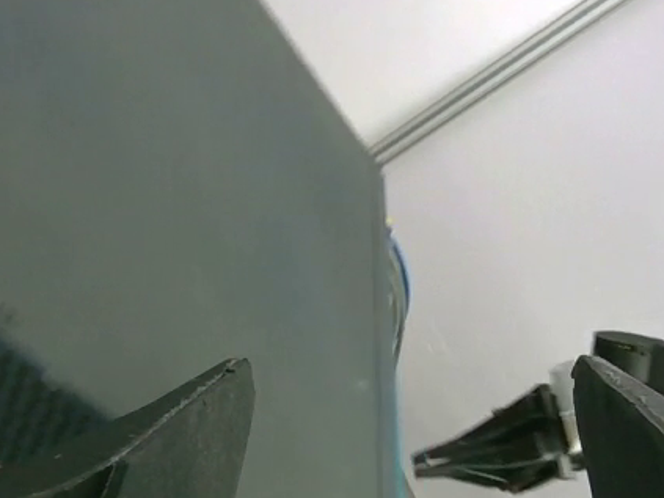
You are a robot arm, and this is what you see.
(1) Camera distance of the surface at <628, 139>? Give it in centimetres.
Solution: Around 87.4 centimetres.
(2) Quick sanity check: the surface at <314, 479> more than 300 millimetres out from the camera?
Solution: no
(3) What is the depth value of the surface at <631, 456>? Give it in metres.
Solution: 0.100 metres or so.
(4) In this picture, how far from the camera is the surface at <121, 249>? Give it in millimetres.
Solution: I'd estimate 209 millimetres.
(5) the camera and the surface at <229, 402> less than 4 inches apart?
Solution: no
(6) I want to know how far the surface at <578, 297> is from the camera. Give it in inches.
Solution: 34.8 inches or so.
